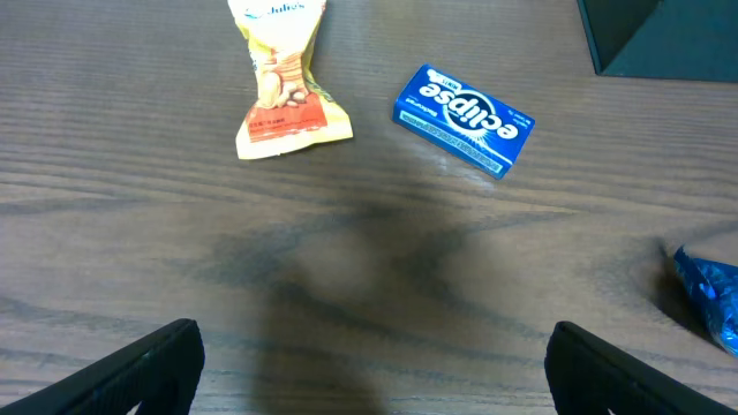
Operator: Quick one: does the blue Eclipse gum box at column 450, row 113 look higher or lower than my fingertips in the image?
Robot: higher
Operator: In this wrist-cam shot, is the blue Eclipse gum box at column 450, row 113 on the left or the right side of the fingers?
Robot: right
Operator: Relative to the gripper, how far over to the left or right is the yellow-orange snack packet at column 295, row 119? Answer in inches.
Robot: left by 1.7 inches
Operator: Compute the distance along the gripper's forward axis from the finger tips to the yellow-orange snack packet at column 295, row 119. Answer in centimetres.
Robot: 14.0 centimetres
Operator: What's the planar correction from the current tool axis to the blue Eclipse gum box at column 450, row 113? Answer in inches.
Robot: right by 1.8 inches; up by 1.0 inches
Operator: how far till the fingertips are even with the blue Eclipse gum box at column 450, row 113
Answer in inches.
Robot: 5.8 inches
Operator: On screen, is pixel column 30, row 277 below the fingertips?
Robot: no
